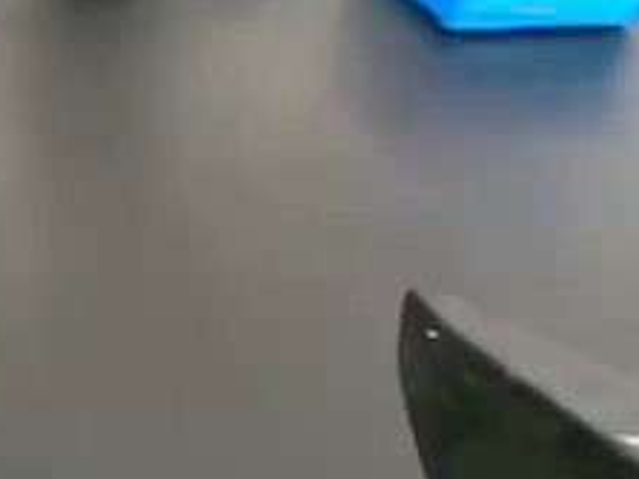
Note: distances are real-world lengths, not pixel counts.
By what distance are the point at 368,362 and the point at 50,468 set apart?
11.3 cm

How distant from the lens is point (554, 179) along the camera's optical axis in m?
0.44

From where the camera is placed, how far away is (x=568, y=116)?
494 mm

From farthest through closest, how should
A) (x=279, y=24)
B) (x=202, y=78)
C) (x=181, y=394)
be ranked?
(x=279, y=24), (x=202, y=78), (x=181, y=394)

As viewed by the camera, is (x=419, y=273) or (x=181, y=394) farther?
(x=419, y=273)

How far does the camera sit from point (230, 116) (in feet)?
1.39

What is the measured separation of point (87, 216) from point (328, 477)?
134 millimetres

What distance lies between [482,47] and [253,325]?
280 mm

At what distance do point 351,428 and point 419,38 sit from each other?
11.64 inches

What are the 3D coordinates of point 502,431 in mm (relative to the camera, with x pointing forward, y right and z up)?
(90, 15, -17)

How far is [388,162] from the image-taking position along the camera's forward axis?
16.67 inches

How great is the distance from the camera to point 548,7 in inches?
21.88

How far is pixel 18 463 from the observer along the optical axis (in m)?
0.25

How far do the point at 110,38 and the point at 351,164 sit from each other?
14.6 centimetres

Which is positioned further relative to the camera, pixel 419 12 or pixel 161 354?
pixel 419 12

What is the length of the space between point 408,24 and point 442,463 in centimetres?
47.1

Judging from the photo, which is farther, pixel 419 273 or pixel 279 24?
pixel 279 24

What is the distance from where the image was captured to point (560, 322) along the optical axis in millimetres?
360

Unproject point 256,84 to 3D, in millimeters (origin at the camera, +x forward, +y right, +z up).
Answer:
(455, -31, 75)

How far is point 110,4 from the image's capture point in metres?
0.49

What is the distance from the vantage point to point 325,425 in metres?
0.29

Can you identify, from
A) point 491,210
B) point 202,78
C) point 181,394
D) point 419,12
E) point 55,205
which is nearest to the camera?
point 181,394

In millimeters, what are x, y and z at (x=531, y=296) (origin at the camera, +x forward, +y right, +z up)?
(369, 74, -20)
